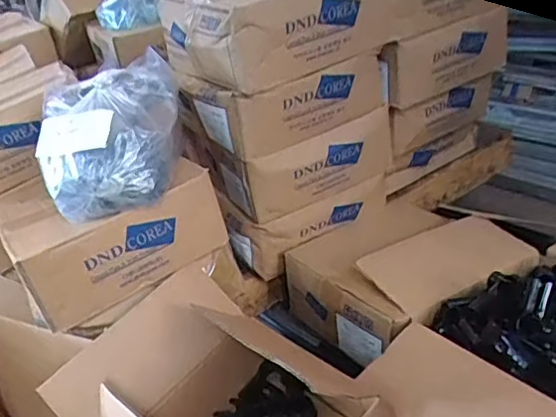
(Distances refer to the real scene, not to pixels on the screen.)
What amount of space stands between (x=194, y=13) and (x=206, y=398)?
25.87 inches

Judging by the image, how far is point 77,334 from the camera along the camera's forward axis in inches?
36.48

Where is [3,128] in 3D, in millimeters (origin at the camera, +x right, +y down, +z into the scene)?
(-501, -146, 1036)

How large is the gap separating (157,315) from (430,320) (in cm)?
42.6

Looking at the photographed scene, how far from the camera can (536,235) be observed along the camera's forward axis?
4.409ft

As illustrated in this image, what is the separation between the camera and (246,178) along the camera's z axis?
103.2 cm

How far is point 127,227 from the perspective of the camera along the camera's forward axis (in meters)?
0.885

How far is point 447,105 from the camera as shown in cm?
114.0

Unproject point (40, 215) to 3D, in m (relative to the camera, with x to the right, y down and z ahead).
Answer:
(-0.394, 0.012, 0.941)

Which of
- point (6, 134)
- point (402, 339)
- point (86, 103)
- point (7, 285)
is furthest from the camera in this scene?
point (7, 285)

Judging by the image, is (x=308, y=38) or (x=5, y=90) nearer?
(x=308, y=38)

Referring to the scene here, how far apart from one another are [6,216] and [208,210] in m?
0.340

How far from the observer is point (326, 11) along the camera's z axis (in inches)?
41.21

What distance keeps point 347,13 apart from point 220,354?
668mm

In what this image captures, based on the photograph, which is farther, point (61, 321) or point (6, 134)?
point (6, 134)

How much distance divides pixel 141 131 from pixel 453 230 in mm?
558

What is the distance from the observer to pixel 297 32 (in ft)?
3.173

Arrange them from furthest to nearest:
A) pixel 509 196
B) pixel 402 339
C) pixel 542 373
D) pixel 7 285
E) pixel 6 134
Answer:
1. pixel 509 196
2. pixel 7 285
3. pixel 6 134
4. pixel 402 339
5. pixel 542 373

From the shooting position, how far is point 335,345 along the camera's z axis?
1.049 metres

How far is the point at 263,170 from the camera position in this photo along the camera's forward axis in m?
1.012

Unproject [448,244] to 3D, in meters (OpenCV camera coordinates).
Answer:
(0.305, 0.065, 1.018)

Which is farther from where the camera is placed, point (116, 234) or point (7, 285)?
point (7, 285)
